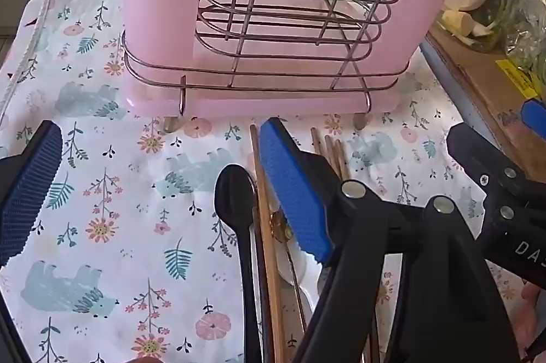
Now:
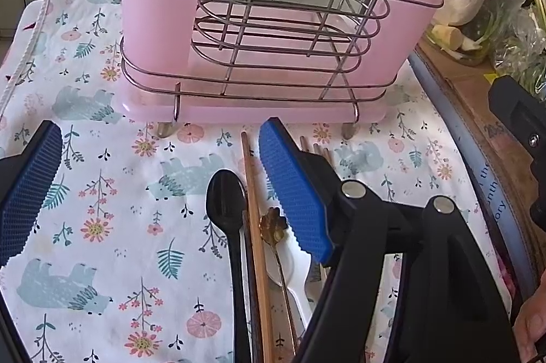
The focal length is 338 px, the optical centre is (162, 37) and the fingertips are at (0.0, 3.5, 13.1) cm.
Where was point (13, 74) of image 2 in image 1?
[15, 71]
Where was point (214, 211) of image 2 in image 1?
[223, 209]
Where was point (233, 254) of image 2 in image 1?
[242, 252]
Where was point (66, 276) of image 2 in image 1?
[71, 278]
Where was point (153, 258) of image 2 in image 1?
[160, 258]
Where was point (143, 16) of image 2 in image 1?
[144, 7]
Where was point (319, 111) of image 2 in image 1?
[330, 102]
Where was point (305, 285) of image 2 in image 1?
[317, 284]
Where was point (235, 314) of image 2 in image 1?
[245, 315]
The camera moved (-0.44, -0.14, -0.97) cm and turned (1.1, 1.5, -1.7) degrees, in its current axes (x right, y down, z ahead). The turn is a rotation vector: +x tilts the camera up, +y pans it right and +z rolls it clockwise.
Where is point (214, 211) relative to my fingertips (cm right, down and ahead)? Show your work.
Same point in image 1: (223, 209)
Lens distortion: too large to triangulate
Depth by eye ≈ 22.5 cm
Right of the camera ≈ 3.9 cm
Down from the camera ≈ 13.0 cm
From the fingertips = (right, down, depth) − fingertips = (3.9, 13.0, 22.5) − (0.0, 3.5, 13.1) = (3.9, 9.5, 9.4) cm
If I closed now, would that point be between the fingertips? no
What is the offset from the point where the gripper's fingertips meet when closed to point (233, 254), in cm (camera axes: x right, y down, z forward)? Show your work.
Same point in image 1: (242, 252)
Lens distortion: too large to triangulate
Depth by eye ≈ 20.5 cm
Right of the camera ≈ 5.1 cm
Down from the camera ≈ 15.8 cm
From the fingertips = (right, down, depth) − fingertips = (5.1, 15.8, 20.5) − (0.0, 3.5, 13.1) = (5.1, 12.3, 7.4) cm
If I closed now, would that point be between the fingertips? no
